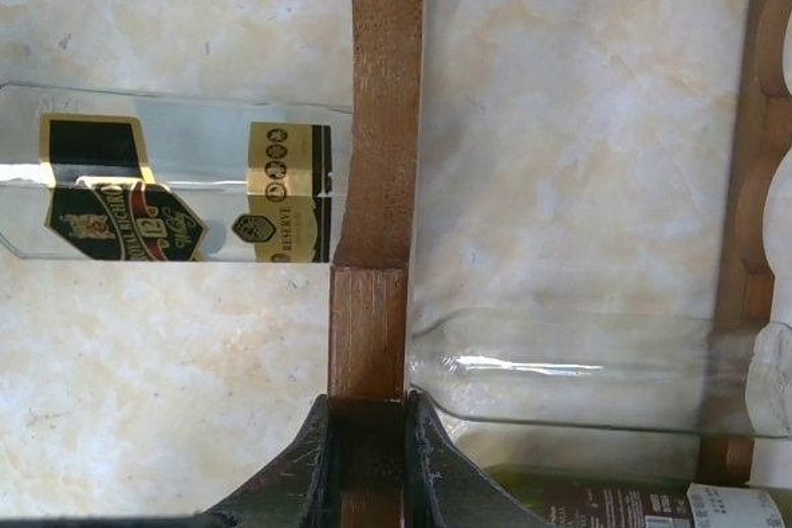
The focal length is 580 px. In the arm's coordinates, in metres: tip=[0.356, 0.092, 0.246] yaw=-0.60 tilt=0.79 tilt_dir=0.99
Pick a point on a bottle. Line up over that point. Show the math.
Bottle: at (99, 174)
Going straight down, the gripper lands at: (391, 328)
Error right in the image ≈ -0.124 m
Error up in the image ≈ 0.076 m
Image right, in the arm's axes = (cos(yaw), sin(yaw)) = (cos(-0.60), sin(-0.60)) = (0.825, -0.565)
Image up, in the arm's axes = (-sin(yaw), cos(yaw)) = (0.565, 0.825)
Move = error right · image right + error up · image up = -0.124 · (0.825, -0.565) + 0.076 · (0.565, 0.825) = (-0.059, 0.133) m
Target = tip + move = (0.356, 0.092) + (-0.059, 0.133) = (0.297, 0.225) m
Distance to move = √((-0.059)² + 0.133²) = 0.145 m
Lined up already (within 0.02 m)? 0.145 ≥ 0.02, so no
